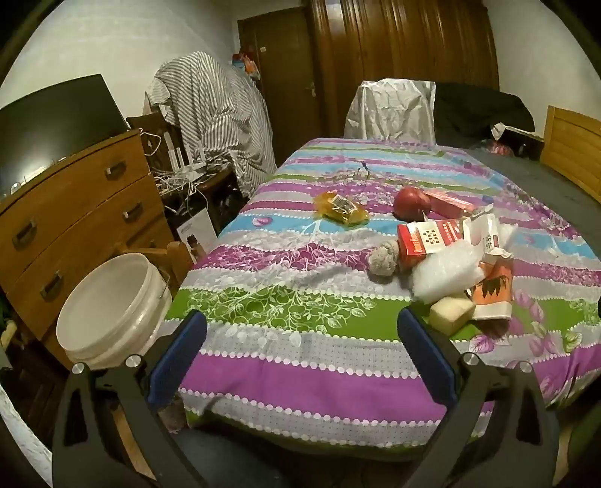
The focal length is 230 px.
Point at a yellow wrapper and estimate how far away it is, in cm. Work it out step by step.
Position in the image: (332, 205)
Edges: (314, 198), (368, 219)
Apparent span = sqrt((368 - 314)^2 + (219 - 198)^2) = 58 px
True span: about 11.4 cm
Depth = focal length * true span / apparent span = 230 * 11.4 / 58 = 45.2 cm
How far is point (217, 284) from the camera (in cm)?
31.0
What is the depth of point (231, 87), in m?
1.403
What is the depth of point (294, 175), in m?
0.710
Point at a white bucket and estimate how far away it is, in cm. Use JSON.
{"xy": [115, 329], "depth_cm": 21.8}
